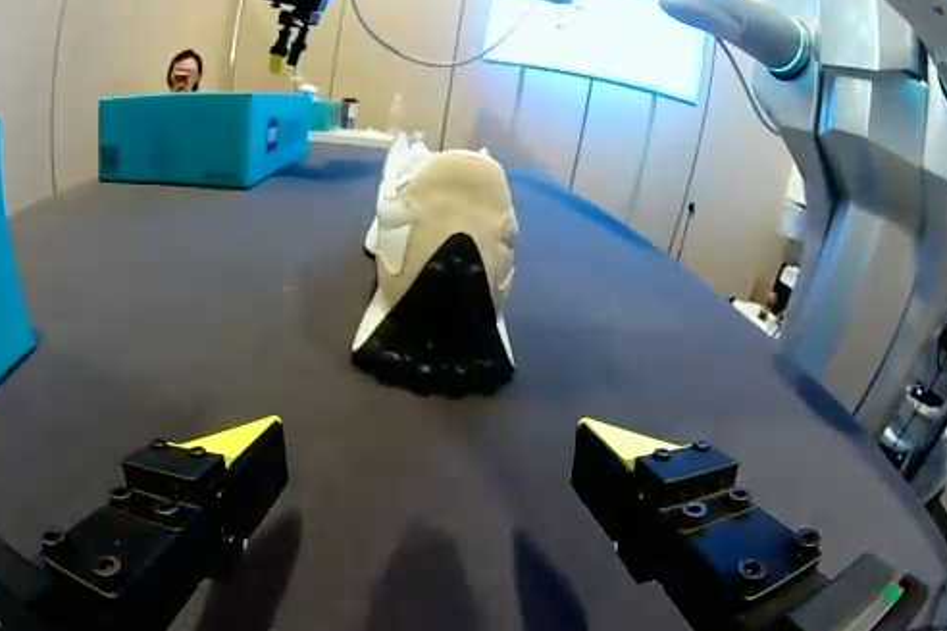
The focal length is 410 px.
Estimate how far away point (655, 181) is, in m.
2.239
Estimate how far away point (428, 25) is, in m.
2.157
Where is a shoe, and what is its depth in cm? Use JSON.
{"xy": [430, 337], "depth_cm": 20.6}
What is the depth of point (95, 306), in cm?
21.4
